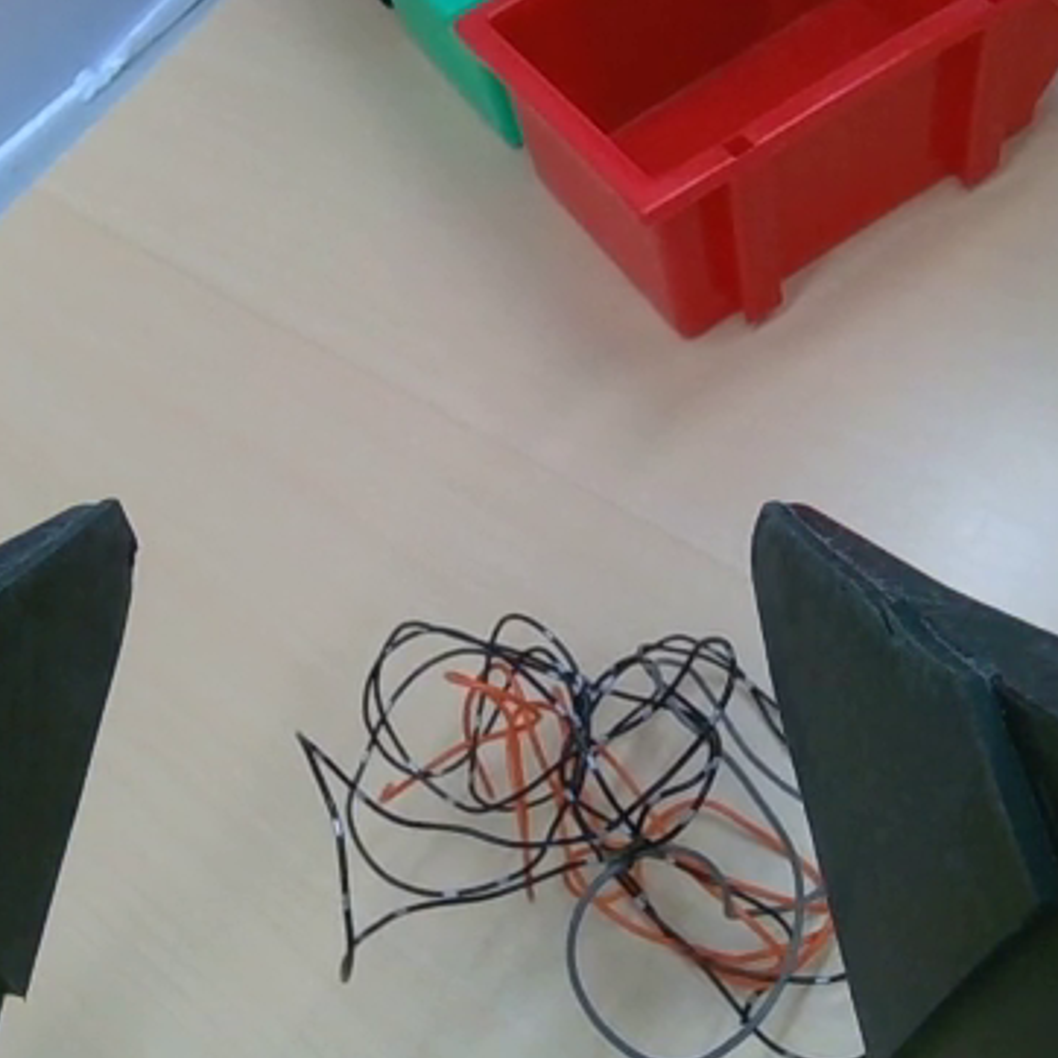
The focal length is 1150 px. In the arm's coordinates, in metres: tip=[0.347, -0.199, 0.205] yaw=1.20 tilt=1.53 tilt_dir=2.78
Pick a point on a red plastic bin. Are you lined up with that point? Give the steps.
Red plastic bin: at (778, 54)
Going straight down, the gripper lands at: (655, 844)
Error right in the picture: about 0.074 m
Error up in the picture: about 0.296 m
Picture right, in the arm's axes = (cos(yaw), sin(yaw)) = (cos(1.20), sin(1.20)) = (0.362, 0.932)
Picture up, in the arm's axes = (-sin(yaw), cos(yaw)) = (-0.932, 0.362)
Move = error right * picture right + error up * picture up = 0.074 * (0.362, 0.932) + 0.296 * (-0.932, 0.362) = (-0.249, 0.176) m
Goal = tip + move = (0.347, -0.199) + (-0.249, 0.176) = (0.098, -0.023) m
Distance to move = sqrt((-0.249)^2 + 0.176^2) = 0.305 m
Lined up (within 0.02 m)? 0.305 >= 0.02, so no
